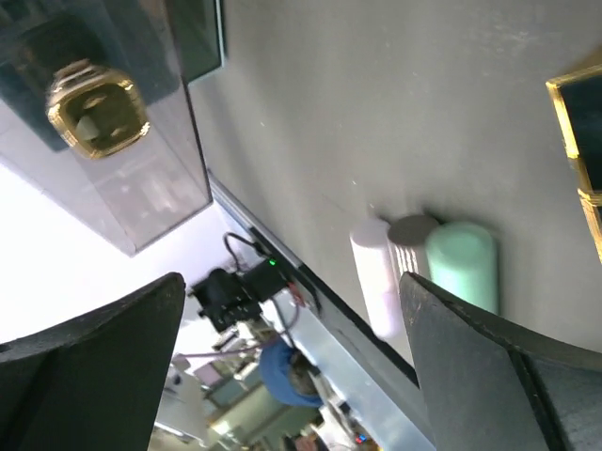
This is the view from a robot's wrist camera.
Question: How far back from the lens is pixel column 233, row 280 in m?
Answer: Around 0.585 meters

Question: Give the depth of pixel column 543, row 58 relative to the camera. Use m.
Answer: Around 0.116 meters

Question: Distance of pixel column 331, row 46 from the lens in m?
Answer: Around 0.201 meters

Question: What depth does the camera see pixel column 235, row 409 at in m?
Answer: Around 3.386 meters

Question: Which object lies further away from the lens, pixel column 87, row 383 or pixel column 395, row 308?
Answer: Pixel column 395, row 308

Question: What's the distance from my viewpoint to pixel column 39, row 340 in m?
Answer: Around 0.079 meters

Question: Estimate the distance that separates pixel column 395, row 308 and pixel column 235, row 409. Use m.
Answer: Around 3.561 meters

